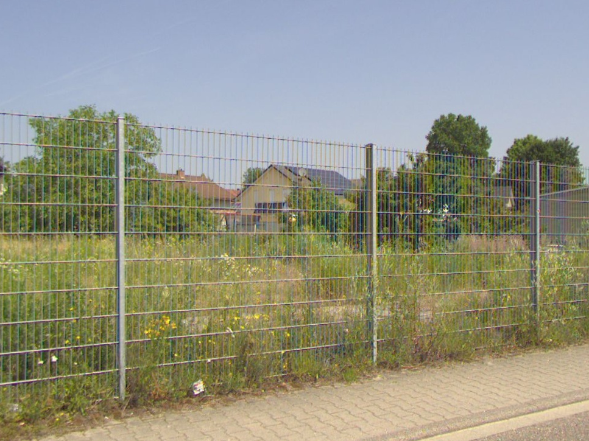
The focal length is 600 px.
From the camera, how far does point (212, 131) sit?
16.3 ft

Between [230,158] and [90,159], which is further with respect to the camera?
[90,159]

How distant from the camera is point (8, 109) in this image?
13.4 feet

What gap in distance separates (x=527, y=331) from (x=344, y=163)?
3184mm

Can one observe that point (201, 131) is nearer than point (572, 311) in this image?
Yes

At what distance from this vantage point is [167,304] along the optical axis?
5.27 m

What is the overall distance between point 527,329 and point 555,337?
337 millimetres

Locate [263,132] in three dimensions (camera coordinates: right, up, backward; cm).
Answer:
(-27, 73, -518)

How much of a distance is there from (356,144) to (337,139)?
0.24 metres

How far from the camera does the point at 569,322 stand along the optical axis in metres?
7.54

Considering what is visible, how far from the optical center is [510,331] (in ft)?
23.1

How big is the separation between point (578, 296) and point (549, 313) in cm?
44

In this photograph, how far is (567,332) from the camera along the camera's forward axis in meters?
7.34

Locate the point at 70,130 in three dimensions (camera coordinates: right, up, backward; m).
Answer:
(-10.62, 4.10, -27.92)

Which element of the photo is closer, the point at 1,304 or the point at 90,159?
the point at 1,304

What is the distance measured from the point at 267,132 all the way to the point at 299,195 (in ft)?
48.3

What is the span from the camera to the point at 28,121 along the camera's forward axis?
96.7 ft

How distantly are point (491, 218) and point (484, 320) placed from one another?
34.9ft

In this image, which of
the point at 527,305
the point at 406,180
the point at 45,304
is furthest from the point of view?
the point at 406,180

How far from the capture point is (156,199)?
25.3m

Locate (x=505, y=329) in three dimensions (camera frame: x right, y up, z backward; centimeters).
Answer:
(243, -121, -706)

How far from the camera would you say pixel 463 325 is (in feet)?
21.4

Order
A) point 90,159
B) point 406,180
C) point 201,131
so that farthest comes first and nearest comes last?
point 90,159 > point 406,180 > point 201,131
